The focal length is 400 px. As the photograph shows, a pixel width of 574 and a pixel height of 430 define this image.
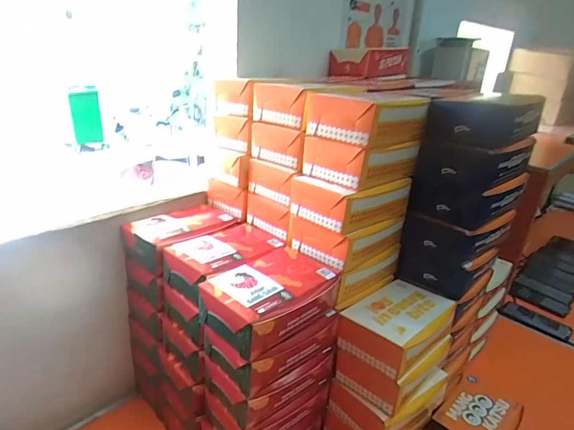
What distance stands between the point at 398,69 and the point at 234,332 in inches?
31.44

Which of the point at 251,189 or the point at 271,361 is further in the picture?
the point at 251,189

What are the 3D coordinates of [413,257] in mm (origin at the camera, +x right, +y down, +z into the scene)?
(226, 76, 715)

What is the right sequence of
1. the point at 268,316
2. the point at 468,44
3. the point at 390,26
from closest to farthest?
the point at 268,316 → the point at 390,26 → the point at 468,44

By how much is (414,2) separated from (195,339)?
3.690 ft

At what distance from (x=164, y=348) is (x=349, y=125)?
482mm

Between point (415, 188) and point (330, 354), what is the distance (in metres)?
0.313

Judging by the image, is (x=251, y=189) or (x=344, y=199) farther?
(x=251, y=189)

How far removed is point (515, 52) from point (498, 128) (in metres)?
1.837

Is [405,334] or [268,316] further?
[405,334]

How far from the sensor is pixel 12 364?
65.3 cm

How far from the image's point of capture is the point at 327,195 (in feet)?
1.930

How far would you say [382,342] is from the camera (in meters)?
0.569

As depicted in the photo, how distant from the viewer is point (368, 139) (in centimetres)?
54.1

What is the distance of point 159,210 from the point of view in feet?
2.501

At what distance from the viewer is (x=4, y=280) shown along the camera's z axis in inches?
24.90

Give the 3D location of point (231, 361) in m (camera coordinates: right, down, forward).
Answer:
(-0.073, 0.194, 0.529)

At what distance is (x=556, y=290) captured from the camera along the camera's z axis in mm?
1392

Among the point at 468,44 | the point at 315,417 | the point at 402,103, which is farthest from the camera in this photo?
the point at 468,44

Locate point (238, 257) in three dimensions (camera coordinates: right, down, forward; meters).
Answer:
(-0.075, 0.066, 0.620)

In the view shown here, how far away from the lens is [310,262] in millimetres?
615

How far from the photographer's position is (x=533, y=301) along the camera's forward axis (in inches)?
50.72

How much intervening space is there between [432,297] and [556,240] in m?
1.559
